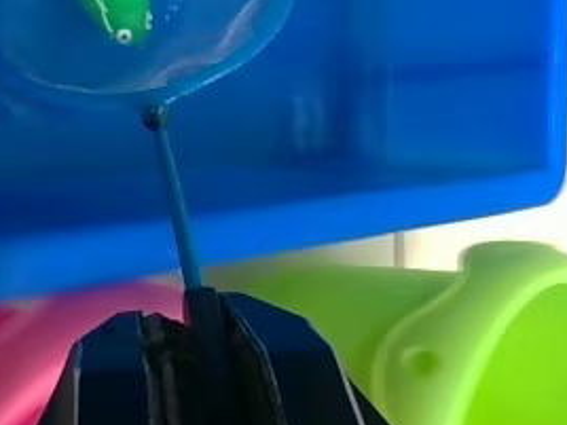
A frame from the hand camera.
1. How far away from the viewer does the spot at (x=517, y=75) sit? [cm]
Looks like 26.3 cm.
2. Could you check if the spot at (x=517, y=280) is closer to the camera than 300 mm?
yep
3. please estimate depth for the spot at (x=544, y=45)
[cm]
Depth: 25.9 cm.
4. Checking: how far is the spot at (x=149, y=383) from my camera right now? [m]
That's 0.070 m.
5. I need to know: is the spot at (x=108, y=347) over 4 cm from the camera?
yep
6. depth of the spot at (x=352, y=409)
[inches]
2.7 in, roughly.
